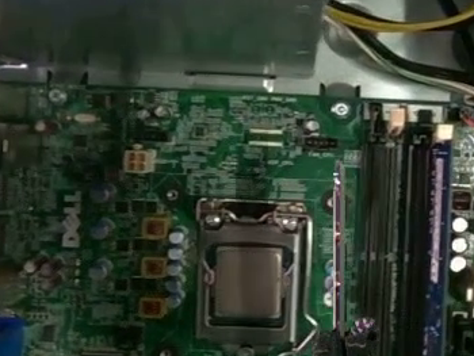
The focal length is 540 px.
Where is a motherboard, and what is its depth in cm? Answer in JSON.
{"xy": [180, 229], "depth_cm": 24.8}
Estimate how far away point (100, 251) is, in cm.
24.9
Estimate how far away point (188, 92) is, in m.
0.250
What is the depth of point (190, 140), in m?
0.250
